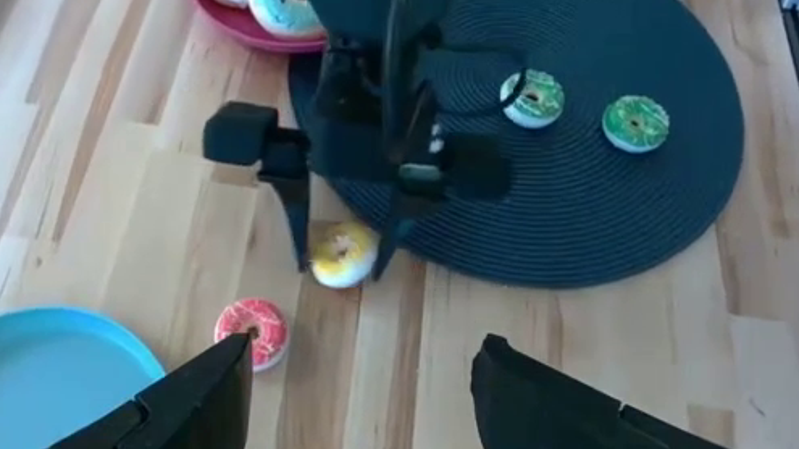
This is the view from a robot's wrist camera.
To aim the arm at the large white donut near (284, 15), jog it 0.042 m to the left and 0.107 m up.
The forward offset of the large white donut near (284, 15) from the gripper's fingertips along the gripper's pointing direction is 0.364 m.
